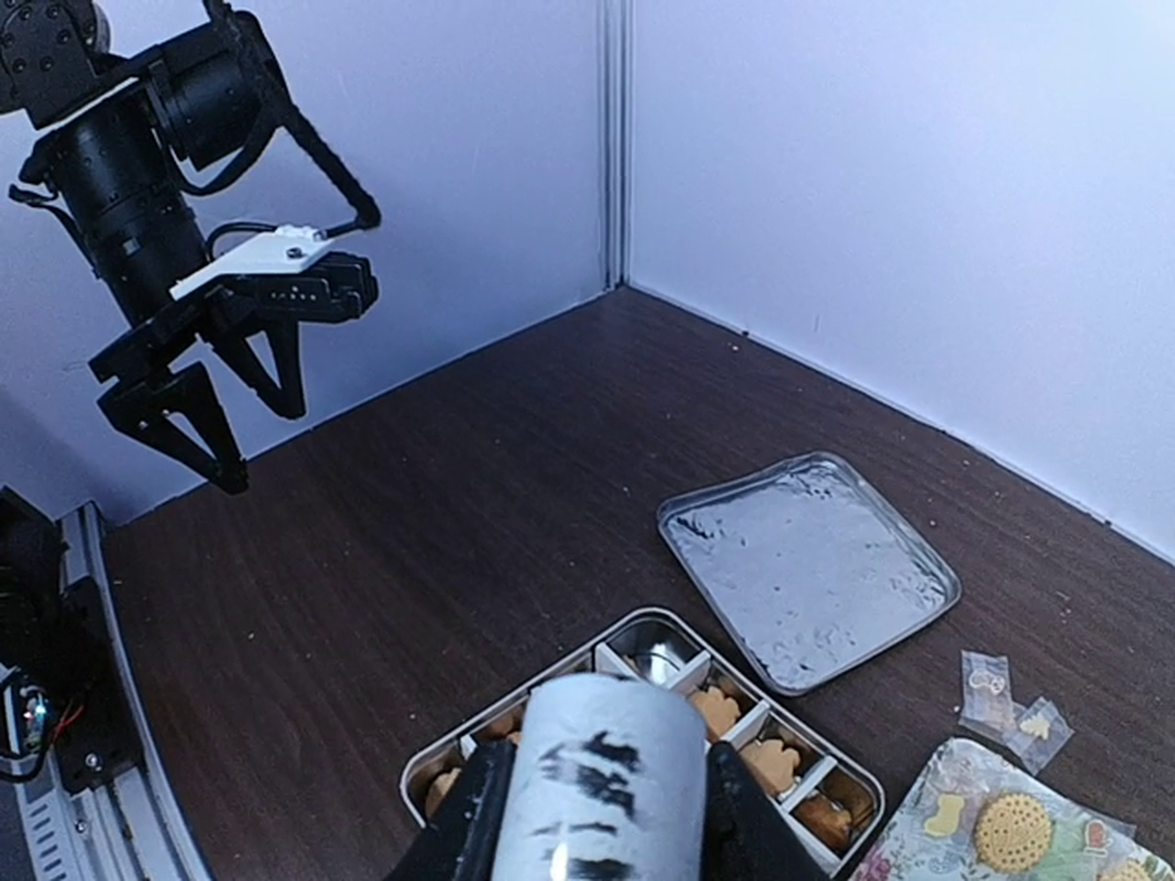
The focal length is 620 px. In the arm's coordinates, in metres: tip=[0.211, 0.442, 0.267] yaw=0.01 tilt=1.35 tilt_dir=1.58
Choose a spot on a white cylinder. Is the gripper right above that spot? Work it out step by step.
White cylinder: pixel (606, 802)
Where the gripper would land: (607, 769)
Offset right in the picture ≈ 0.000 m
Offset up in the picture ≈ -0.018 m
Picture right, in the arm's axes = (cos(yaw), sin(yaw)) = (cos(0.01), sin(0.01)) = (1.000, 0.010)
Picture up, in the arm's axes = (-sin(yaw), cos(yaw)) = (-0.010, 1.000)
Move = offset right × picture right + offset up × picture up = 0.000 × (1.000, 0.010) + (-0.018) × (-0.010, 1.000) = (0.000, -0.018) m
Target = tip + move = (0.211, 0.442) + (0.000, -0.018) = (0.211, 0.424) m
Length of the move = √(0.000² + (-0.018)²) = 0.018 m
Lined up (within 0.02 m)? 0.018 < 0.02, so yes
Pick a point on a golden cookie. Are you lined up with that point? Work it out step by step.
Golden cookie: pixel (1014, 830)
Where the gripper would land: (607, 769)
Offset right in the picture ≈ 0.230 m
Offset up in the picture ≈ 0.028 m (measured parallel to the ground, though from here the point appears below the landing spot)
Picture right, in the arm's axes = (cos(yaw), sin(yaw)) = (cos(0.01), sin(0.01)) = (1.000, 0.010)
Picture up, in the arm's axes = (-sin(yaw), cos(yaw)) = (-0.010, 1.000)
Move = offset right × picture right + offset up × picture up = 0.230 × (1.000, 0.010) + 0.028 × (-0.010, 1.000) = (0.230, 0.030) m
Target = tip + move = (0.211, 0.442) + (0.230, 0.030) = (0.441, 0.472) m
Length of the move = √(0.230² + 0.030²) = 0.232 m
Lined up (within 0.02 m)? 0.232 ≥ 0.02, so no
